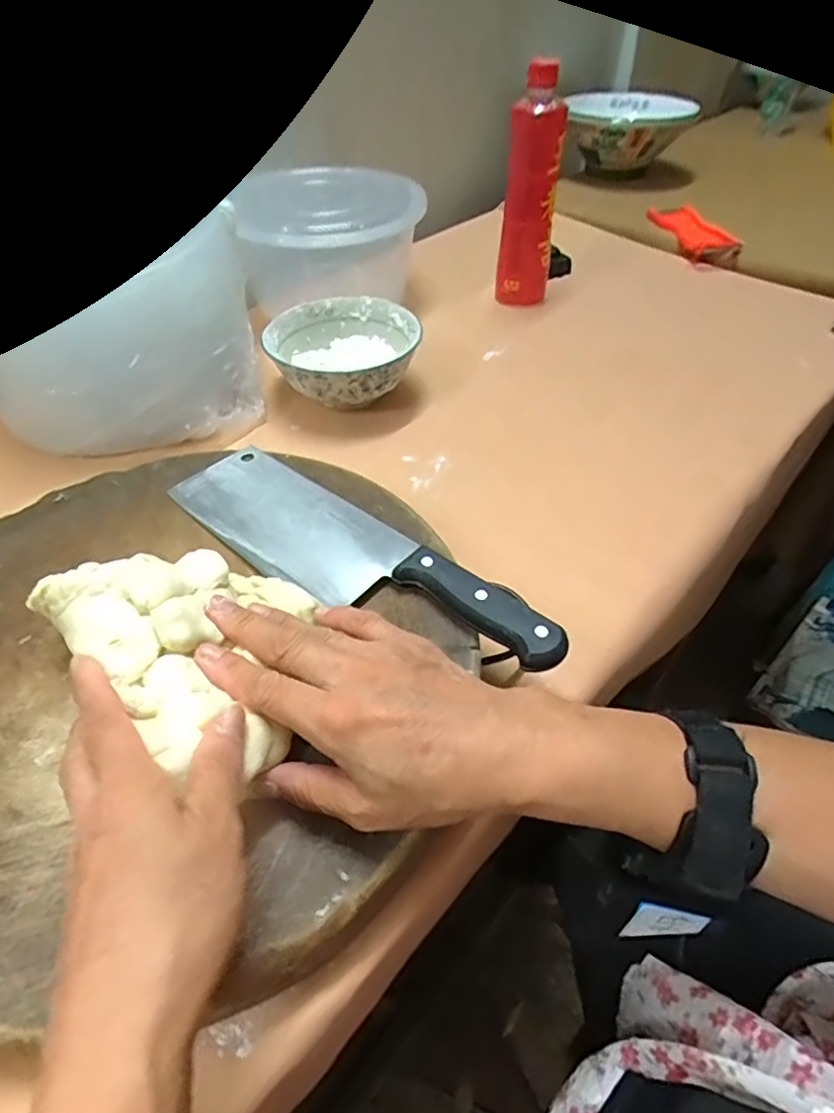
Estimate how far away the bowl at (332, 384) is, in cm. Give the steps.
Endpoints: (260, 340), (420, 340)
Physical size: about 15.7 cm
Size in the image = 420 - 260 = 160 px
Focal length: about 590 px
Depth = focal length * physical size / size in the image = 590 * 15.7 / 160 = 57.9 cm
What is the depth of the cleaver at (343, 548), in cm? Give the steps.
Endpoints: (195, 474), (544, 672)
Physical size: about 25.7 cm
Size in the image = sqrt((544 - 195)^2 + (672 - 474)^2) = 401 px
Depth = focal length * physical size / size in the image = 590 * 25.7 / 401 = 37.8 cm
